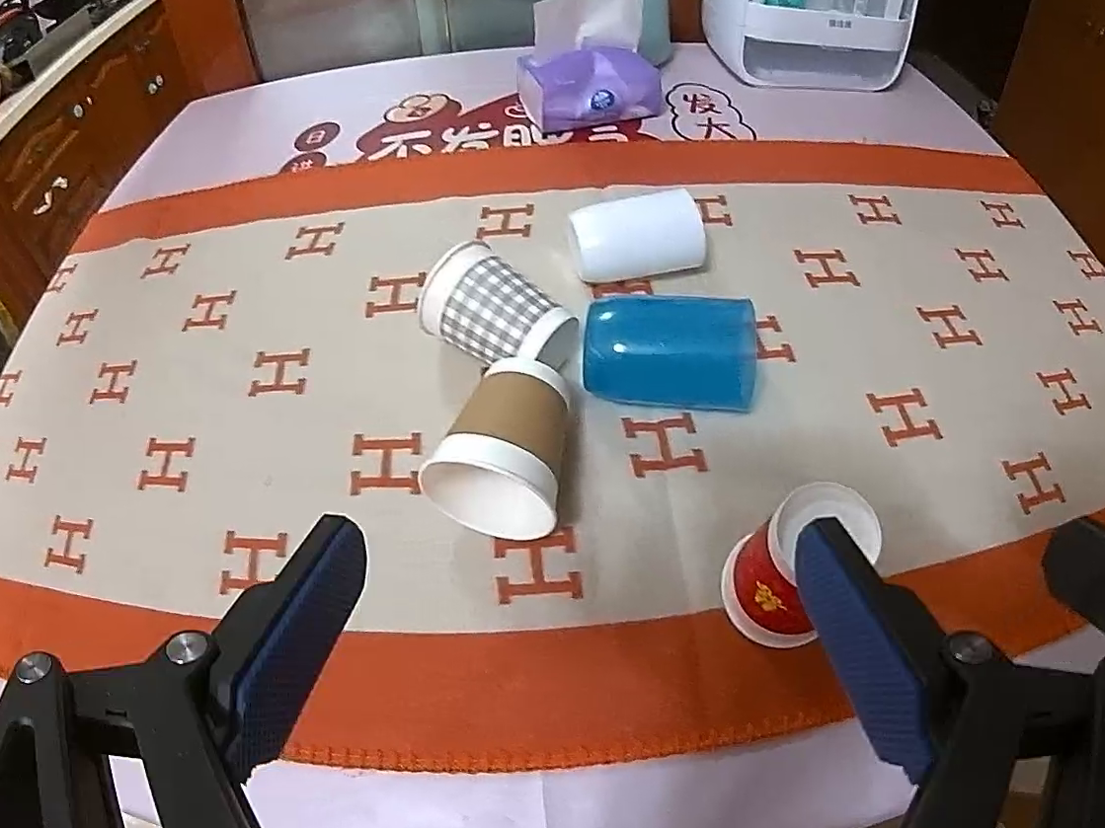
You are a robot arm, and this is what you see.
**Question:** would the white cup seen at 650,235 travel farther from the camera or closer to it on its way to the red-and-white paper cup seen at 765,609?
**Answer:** closer

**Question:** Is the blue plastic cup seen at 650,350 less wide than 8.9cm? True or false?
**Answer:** true

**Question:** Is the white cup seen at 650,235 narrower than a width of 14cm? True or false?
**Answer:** true

